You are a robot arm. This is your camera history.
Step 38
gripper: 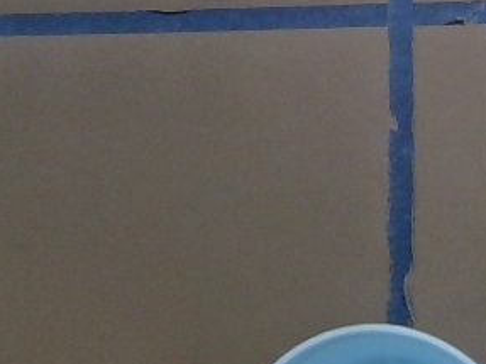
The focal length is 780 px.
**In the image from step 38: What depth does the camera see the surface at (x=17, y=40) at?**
Looks like 337 mm.

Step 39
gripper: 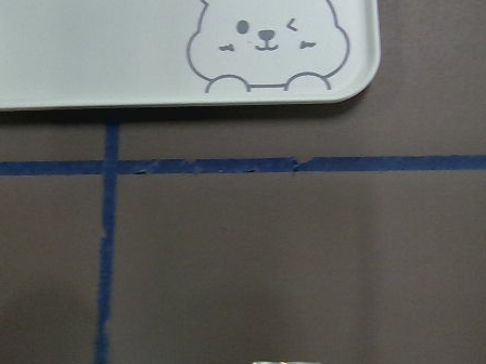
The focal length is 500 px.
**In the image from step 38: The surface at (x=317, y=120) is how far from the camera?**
The surface at (x=317, y=120) sits about 300 mm away.

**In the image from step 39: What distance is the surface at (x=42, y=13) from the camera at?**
Around 368 mm.

